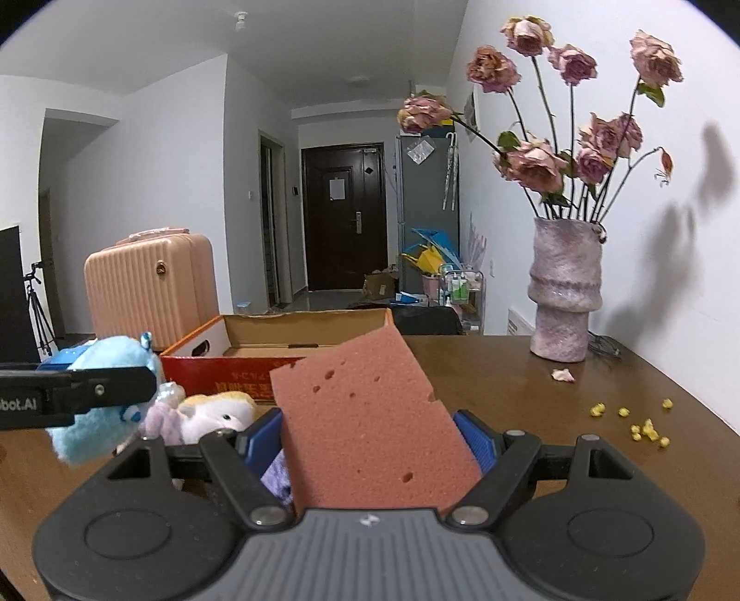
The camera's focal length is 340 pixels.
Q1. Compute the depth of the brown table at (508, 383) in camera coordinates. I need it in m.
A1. about 0.462 metres

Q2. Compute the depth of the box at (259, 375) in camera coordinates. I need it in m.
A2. about 0.414 metres

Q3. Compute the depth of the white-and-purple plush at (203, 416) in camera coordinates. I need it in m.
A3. about 0.262 metres

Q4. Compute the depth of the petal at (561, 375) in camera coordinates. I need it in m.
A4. about 0.453 metres

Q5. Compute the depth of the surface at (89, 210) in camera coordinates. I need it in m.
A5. about 2.576 metres

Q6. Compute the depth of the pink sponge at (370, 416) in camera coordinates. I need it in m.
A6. about 0.127 metres

